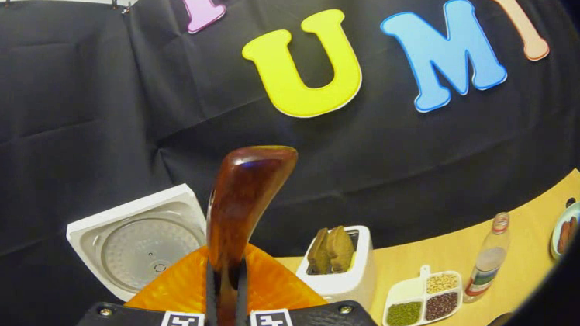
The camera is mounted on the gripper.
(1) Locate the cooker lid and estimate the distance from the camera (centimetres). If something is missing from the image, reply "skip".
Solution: <137, 246>, 33.7 centimeters
